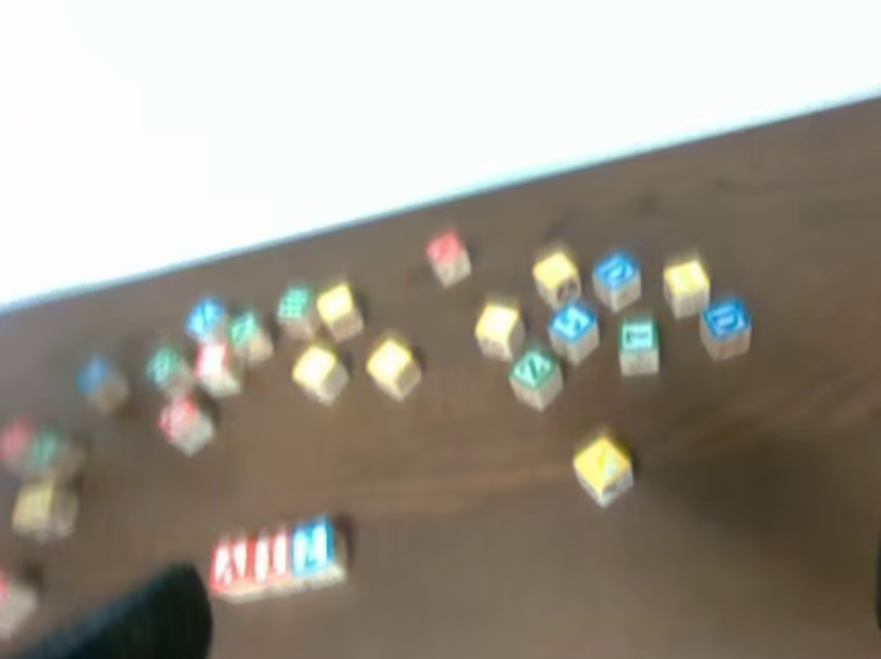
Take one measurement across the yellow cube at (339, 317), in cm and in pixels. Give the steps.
Physical size ≈ 4.7 cm
Endpoints: (329, 288), (347, 337)
Size in the image = √((347 - 329)² + (337 - 288)²) = 52 px
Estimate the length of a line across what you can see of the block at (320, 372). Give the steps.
Physical size ≈ 4.5 cm
Endpoints: (302, 354), (340, 391)
Size in the image = √((340 - 302)² + (391 - 354)²) = 53 px
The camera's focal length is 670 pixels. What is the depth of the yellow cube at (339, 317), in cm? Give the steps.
Depth = focal length · physical size / size in the image = 670 · 4.7 / 52 = 60.6 cm
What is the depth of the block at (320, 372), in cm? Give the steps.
Depth = focal length · physical size / size in the image = 670 · 4.5 / 53 = 56.9 cm
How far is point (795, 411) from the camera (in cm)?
49.3
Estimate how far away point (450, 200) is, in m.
0.705
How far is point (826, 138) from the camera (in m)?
0.653
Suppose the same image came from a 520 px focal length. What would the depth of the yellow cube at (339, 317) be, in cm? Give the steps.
Depth = focal length · physical size / size in the image = 520 · 4.7 / 52 = 47.0 cm
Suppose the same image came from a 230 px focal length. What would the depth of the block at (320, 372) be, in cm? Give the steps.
Depth = focal length · physical size / size in the image = 230 · 4.5 / 53 = 19.5 cm
